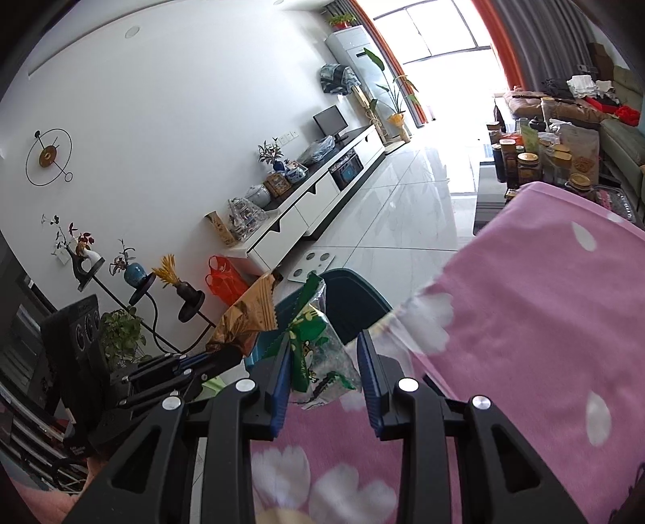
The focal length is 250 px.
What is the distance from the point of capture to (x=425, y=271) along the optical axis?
117.2 cm

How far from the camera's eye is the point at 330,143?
213.4 centimetres

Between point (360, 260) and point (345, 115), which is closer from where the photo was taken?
point (360, 260)

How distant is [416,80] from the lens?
248.9cm

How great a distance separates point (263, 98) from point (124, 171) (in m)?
1.355

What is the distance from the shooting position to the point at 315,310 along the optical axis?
0.385 ft

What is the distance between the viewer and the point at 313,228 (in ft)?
6.107

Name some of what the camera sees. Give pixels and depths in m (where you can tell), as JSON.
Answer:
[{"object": "bin", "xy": [355, 298], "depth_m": 0.362}, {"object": "pink cloth", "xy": [544, 323]}]

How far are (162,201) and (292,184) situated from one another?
39.23 inches

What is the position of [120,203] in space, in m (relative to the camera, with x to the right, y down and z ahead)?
(-1.350, -0.501, 1.164)

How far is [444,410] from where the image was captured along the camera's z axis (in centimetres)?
6.3

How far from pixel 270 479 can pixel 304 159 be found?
89.65 inches

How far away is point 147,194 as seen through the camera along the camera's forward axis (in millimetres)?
1288

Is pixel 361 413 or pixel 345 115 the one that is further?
pixel 345 115

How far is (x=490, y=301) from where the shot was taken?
16.0cm

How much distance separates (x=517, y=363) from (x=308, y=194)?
183.2cm

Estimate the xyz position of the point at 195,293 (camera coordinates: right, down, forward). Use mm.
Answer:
(-823, 90, 1421)

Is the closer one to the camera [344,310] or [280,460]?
[280,460]
